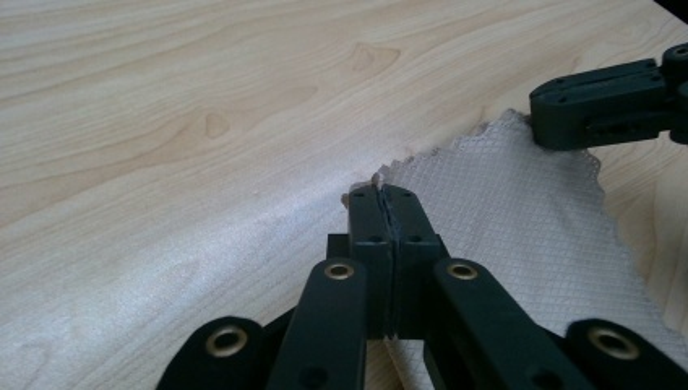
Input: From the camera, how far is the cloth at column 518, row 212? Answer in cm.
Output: The cloth at column 518, row 212 sits about 15.4 centimetres away.
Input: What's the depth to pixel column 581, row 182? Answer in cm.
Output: I'd estimate 17.6 centimetres.
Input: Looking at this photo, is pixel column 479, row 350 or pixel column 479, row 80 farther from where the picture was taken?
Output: I'd go with pixel column 479, row 80.
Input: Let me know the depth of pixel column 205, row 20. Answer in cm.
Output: About 20.5 centimetres.
